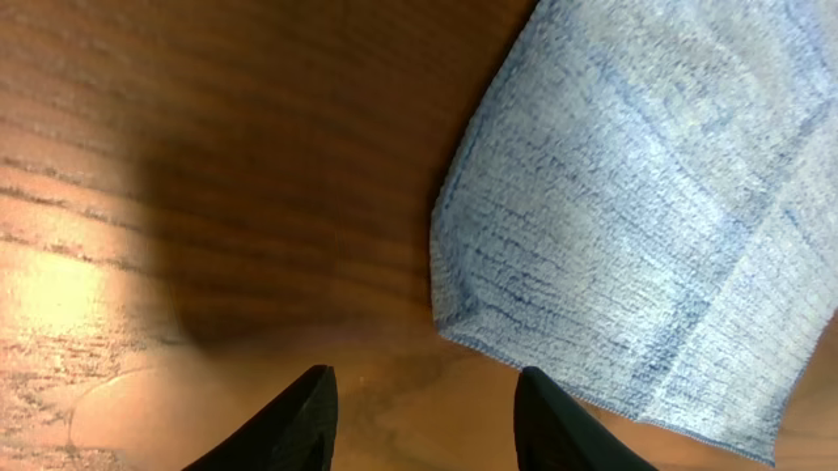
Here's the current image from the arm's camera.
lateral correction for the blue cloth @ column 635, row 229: right
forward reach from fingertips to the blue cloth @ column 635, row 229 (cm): 8.0
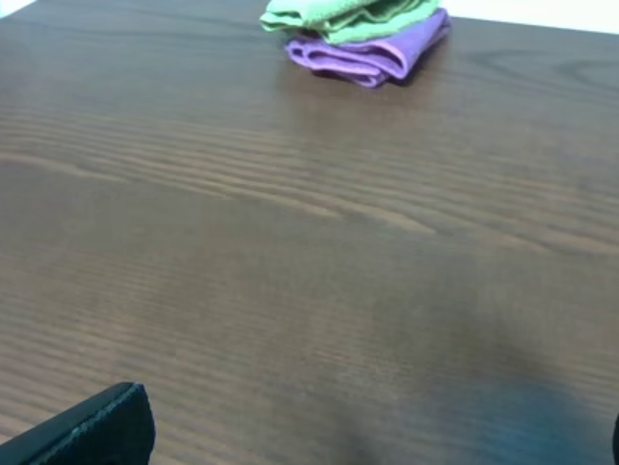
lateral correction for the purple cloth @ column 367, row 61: left
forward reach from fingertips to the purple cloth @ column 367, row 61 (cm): 38.9
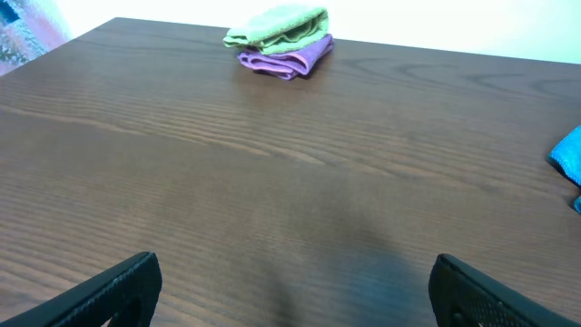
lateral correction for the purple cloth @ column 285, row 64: left
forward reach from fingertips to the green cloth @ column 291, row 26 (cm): 41.4
